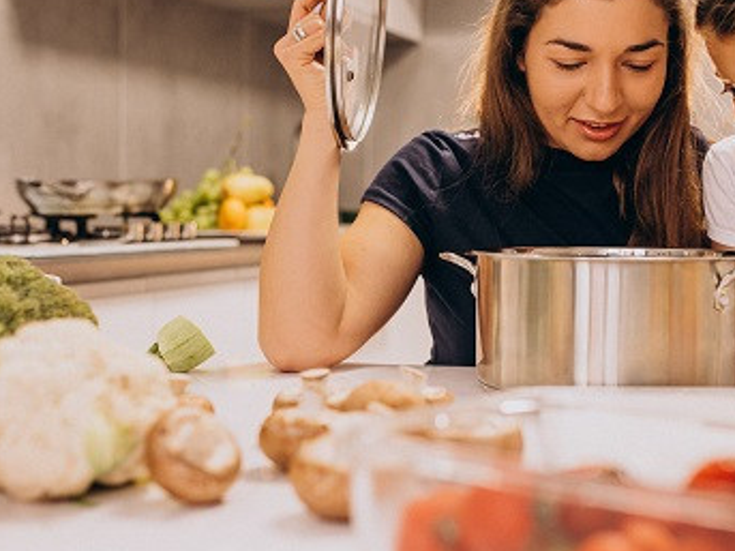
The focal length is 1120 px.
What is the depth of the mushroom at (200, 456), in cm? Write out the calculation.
Endpoints: (192, 405), (193, 506)
True size ~ 5.6 cm
Apparent size = sqrt((193 - 192)**2 + (506 - 405)**2) = 101 px
Distance = focal length * true size / apparent size = 1120 * 5.6 / 101 = 62.1 cm
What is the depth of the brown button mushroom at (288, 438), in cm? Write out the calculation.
Endpoints: (273, 466), (328, 411)
True size ~ 4.7 cm
Apparent size = sqrt((328 - 273)**2 + (466 - 411)**2) = 78 px
Distance = focal length * true size / apparent size = 1120 * 4.7 / 78 = 67.5 cm
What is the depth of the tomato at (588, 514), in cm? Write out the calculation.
Endpoints: (559, 474), (626, 473)
True size ~ 2.5 cm
Apparent size = sqrt((626 - 559)**2 + (474 - 473)**2) = 67 px
Distance = focal length * true size / apparent size = 1120 * 2.5 / 67 = 41.8 cm
